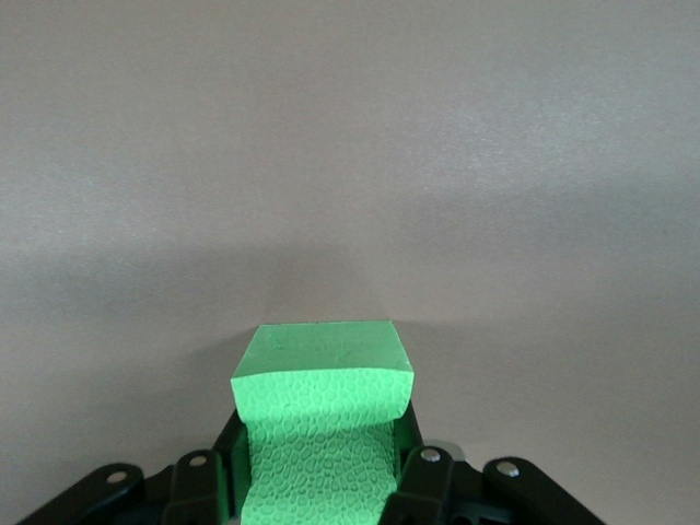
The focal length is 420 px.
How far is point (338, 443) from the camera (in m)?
0.135
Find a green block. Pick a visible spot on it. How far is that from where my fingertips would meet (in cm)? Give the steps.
Where the fingertips would meet: pixel (324, 418), depth ≈ 16.4 cm
Green block: pixel (322, 388), depth ≈ 13.3 cm
Forward = object depth - fingertip depth = 13.3 - 16.4 = -3.1 cm
Right of the fingertips ≈ 0.1 cm
Down from the fingertips ≈ -2.1 cm
Distance = √(forward² + right² + down²) = √((-3.1)² + 0.1² + (-2.1)²) = 3.7 cm
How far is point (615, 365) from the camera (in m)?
0.202
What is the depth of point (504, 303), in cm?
19.6
